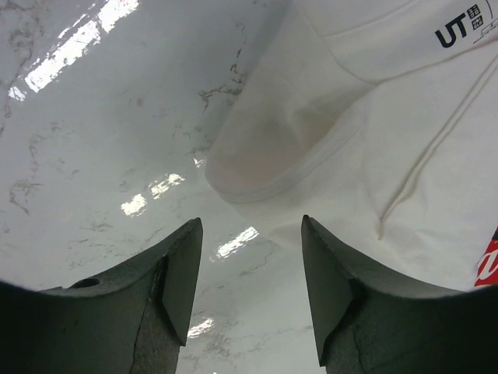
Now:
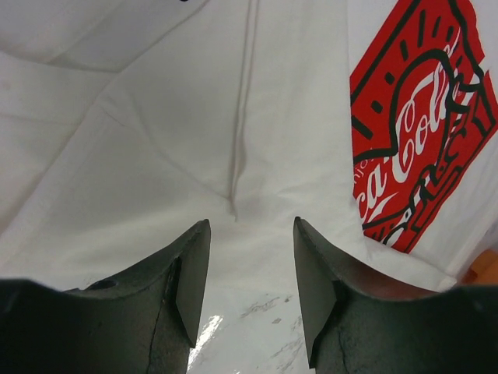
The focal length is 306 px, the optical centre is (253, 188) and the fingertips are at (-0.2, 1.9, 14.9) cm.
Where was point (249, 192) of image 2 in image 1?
[397, 219]
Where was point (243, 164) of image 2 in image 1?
[408, 194]
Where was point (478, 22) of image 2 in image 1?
out of view
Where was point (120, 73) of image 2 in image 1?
[374, 89]
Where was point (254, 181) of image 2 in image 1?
[406, 211]
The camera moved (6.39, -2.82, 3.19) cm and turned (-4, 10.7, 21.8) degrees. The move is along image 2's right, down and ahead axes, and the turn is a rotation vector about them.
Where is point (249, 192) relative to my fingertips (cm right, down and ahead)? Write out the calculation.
In image 1: (397, 219)
Lens distortion: small
Corrected for the turn = (397, 219) rotated by (4, -10.7, -21.8) degrees = (331, 155)
Parallax in x = 331 - 249 = 82 px
Pixels from centre = 331 - 253 = 78 px
Depth = (focal length · move right - pixels from centre · move ahead) / parallax = (306 · 6.39 - 78 · 3.19) / 82 = (1955.34 - 248.82) / 82 = 1706.52 / 82 = 20.8 cm
Right of the camera = (x - centre x) · depth / focal length = (249 - 253) · 20.8 / 306 = -0.3 cm
Down from the camera = (y - centre y) · depth / focal length = (192 - 188) · 20.8 / 306 = 0.3 cm
From the fingertips = (right, down, depth) - fingertips = (-0.3, 0.3, 20.8) - (-0.2, 1.9, 14.9) = (-0.1, -1.6, 5.9) cm
Would closing now pinch that exact spot? no
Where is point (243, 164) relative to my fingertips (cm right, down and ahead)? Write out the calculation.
In image 1: (408, 194)
Lens distortion: small
Corrected for the turn = (408, 194) rotated by (4, -10.7, -21.8) degrees = (332, 129)
Parallax in x = 332 - 243 = 89 px
Pixels from centre = 332 - 253 = 79 px
Depth = (focal length · move right - pixels from centre · move ahead) / parallax = (306 · 6.39 - 79 · 3.19) / 89 = (1955.34 - 252.01) / 89 = 1703.33 / 89 = 19.1 cm
Right of the camera = (x - centre x) · depth / focal length = (243 - 253) · 19.1 / 306 = -0.6 cm
Down from the camera = (y - centre y) · depth / focal length = (164 - 188) · 19.1 / 306 = -1.5 cm
From the fingertips = (right, down, depth) - fingertips = (-0.6, -1.5, 19.1) - (-0.2, 1.9, 14.9) = (-0.4, -3.4, 4.2) cm
Would closing now pinch that exact spot? no
